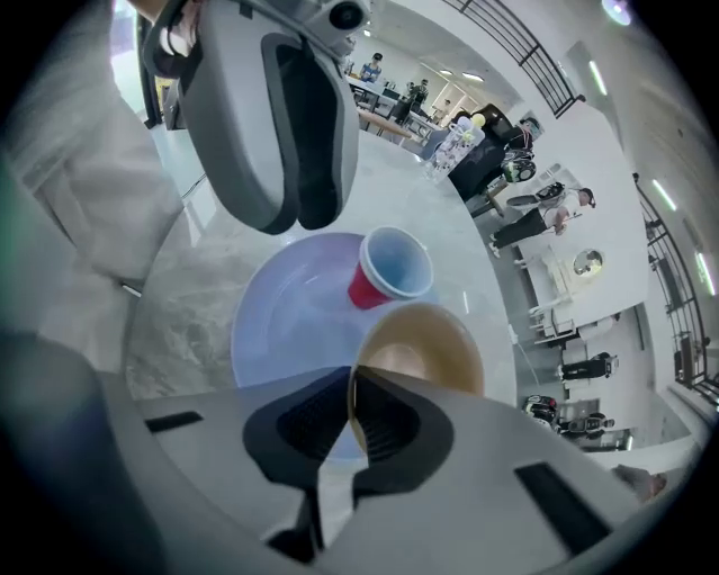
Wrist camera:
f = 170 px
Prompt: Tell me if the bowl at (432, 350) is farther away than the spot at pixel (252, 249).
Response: no

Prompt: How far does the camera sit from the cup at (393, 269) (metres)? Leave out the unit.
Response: 0.189

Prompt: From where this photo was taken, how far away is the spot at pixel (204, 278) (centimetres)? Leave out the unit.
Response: 15.6

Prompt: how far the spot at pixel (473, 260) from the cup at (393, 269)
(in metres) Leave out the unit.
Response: 0.316

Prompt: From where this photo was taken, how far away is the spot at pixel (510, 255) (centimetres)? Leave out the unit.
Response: 248.8

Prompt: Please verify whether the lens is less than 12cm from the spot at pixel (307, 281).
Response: no

